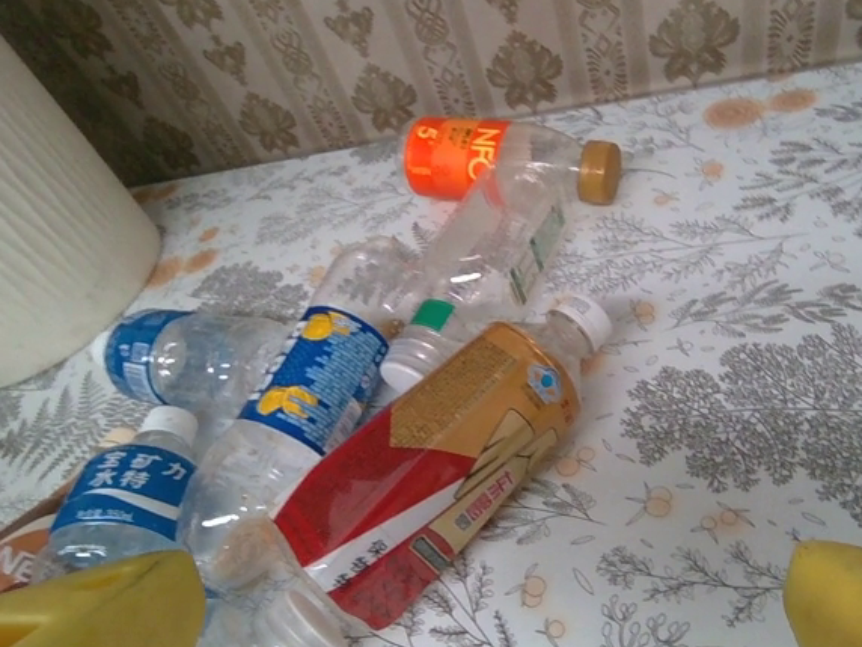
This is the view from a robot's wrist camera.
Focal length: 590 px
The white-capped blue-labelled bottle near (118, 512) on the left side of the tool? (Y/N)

Y

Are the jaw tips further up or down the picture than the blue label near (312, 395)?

down

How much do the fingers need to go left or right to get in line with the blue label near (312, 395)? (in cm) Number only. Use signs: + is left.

8.9

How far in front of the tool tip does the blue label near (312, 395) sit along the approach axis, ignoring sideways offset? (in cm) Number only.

19.6

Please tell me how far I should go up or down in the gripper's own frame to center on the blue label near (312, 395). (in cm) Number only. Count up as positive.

-7.8

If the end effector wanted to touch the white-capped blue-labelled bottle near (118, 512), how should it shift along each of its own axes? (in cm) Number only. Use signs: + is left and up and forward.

18.2, -12.3, 15.9

